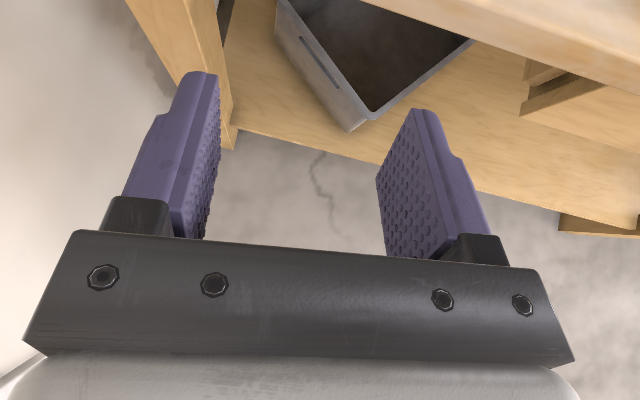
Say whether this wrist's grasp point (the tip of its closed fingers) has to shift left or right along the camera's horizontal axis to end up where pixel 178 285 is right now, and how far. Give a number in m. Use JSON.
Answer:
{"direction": "left", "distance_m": 0.020}

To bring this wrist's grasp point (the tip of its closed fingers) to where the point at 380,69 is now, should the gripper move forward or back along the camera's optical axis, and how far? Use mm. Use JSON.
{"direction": "forward", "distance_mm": 705}

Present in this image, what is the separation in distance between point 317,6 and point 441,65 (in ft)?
1.090

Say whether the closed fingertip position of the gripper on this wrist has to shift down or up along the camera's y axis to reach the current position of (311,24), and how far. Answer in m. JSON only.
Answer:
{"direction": "up", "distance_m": 0.376}

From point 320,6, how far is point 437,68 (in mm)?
328

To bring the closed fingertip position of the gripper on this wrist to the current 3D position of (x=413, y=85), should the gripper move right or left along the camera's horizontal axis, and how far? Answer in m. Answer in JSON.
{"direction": "right", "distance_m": 0.178}

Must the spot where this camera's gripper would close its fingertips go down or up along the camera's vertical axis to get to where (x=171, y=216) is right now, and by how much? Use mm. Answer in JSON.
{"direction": "down", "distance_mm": 28}

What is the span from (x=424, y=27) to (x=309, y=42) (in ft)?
1.256

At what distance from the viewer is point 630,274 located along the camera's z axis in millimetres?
1256

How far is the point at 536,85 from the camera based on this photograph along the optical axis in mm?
354

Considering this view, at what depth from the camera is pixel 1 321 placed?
1.305ft

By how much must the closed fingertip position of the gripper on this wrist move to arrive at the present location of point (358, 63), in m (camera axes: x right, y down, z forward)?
(0.094, -0.294, 0.696)

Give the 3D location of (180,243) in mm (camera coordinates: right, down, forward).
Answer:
(-26, 8, 65)

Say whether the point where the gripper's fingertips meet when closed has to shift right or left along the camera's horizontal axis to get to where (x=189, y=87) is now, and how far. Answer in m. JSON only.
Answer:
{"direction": "left", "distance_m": 0.033}

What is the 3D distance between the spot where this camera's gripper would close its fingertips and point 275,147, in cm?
92.5

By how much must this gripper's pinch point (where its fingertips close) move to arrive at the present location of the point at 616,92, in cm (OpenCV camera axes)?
(24.5, -6.3, 15.8)

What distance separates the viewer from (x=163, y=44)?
1.282 ft

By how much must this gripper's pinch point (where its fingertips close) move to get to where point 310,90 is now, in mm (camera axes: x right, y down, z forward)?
(-18, -225, 677)

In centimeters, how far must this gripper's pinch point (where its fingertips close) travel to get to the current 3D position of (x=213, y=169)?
3.6

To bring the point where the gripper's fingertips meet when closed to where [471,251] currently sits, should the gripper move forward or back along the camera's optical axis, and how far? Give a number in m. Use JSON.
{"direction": "back", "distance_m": 0.044}
